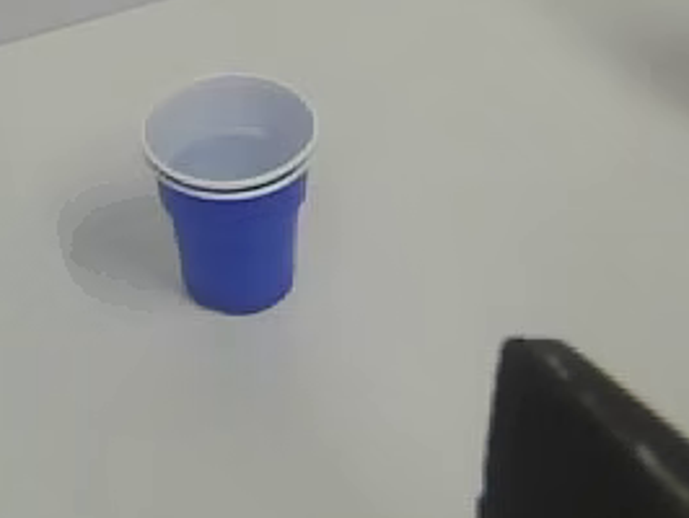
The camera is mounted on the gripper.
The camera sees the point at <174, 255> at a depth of 23.1 in.
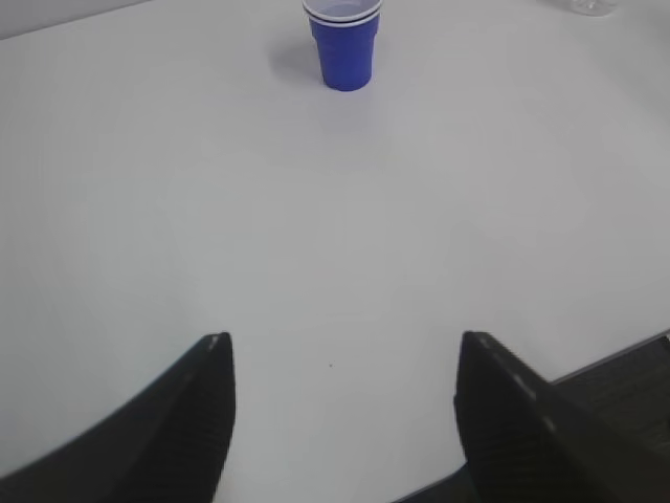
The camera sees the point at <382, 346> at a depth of 14.4 in.
